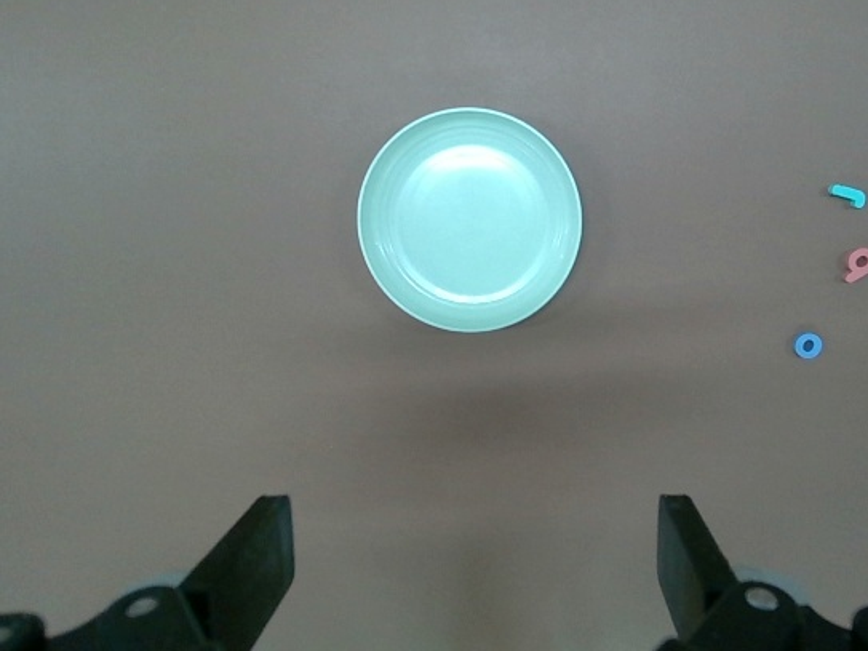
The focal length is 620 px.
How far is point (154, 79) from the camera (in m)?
0.553
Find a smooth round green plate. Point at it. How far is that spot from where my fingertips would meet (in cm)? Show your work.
Where the fingertips would meet: pixel (477, 508), depth ≈ 16.4 cm
Smooth round green plate: pixel (470, 211), depth ≈ 56.5 cm
Forward = object depth − fingertip depth = 56.5 − 16.4 = 40.1 cm
Right of the fingertips ≈ -3.1 cm
Down from the fingertips ≈ -11.9 cm
Total distance = √(forward² + right² + down²) = √(40.1² + (-3.1)² + (-11.9)²) = 41.9 cm
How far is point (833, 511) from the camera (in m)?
0.609
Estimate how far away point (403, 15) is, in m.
0.542
